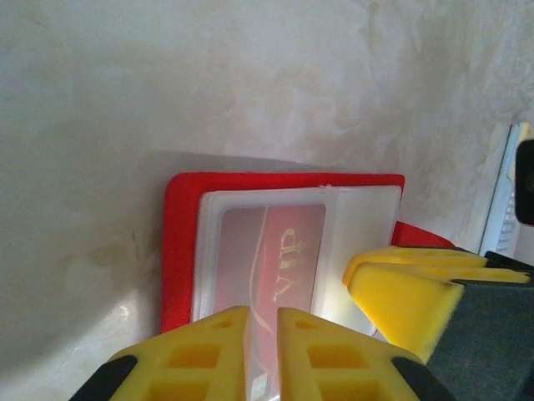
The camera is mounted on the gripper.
[request] how far do the fingers have to go forward to get to the red VIP card located at (269, 246)
(in cm)
[reply] 3.4
[request] Which way should you move, and how far in each direction, so you point directly at the red VIP card located at (269, 246) (cm)?
[reply] right by 0.2 / up by 0.4
